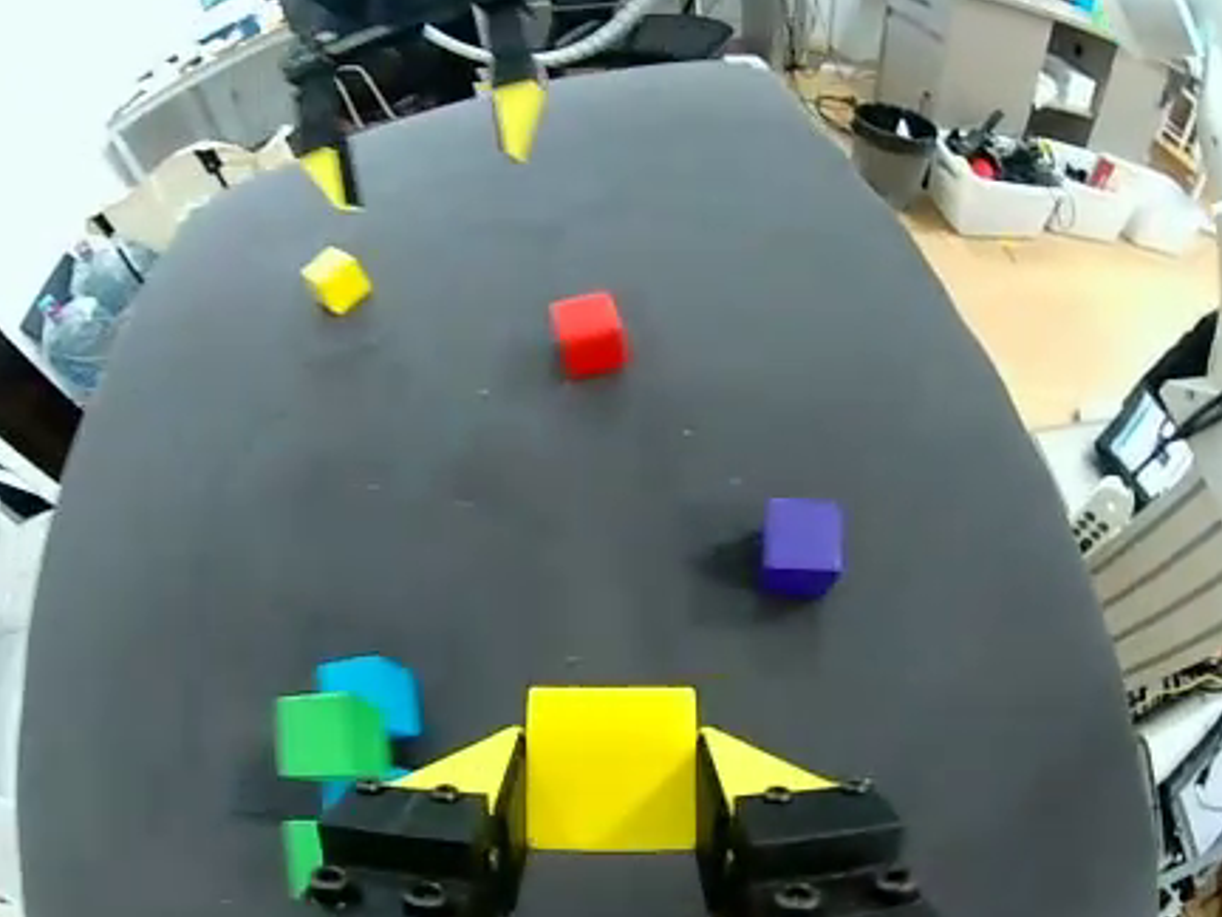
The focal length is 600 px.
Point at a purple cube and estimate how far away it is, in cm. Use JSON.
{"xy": [799, 567], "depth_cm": 21.8}
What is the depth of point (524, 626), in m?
0.25
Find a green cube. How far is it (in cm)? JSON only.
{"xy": [329, 731], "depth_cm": 17.9}
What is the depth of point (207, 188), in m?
1.07
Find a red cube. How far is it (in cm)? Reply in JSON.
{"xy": [586, 321], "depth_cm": 28.8}
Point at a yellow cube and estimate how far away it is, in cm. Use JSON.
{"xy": [612, 751], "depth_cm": 9.9}
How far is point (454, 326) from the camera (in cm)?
34.1
